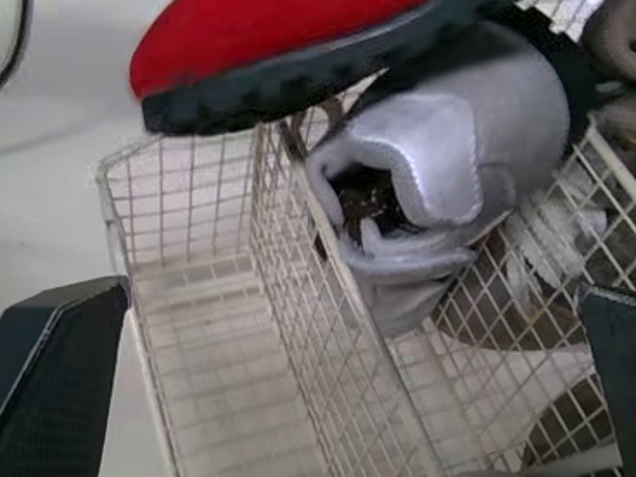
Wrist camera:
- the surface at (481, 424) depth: 29.5 cm
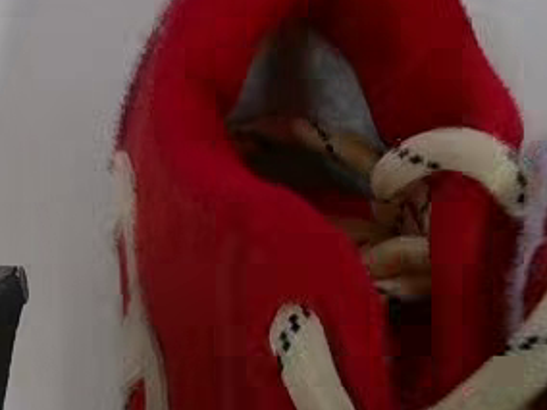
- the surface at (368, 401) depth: 7.7 cm
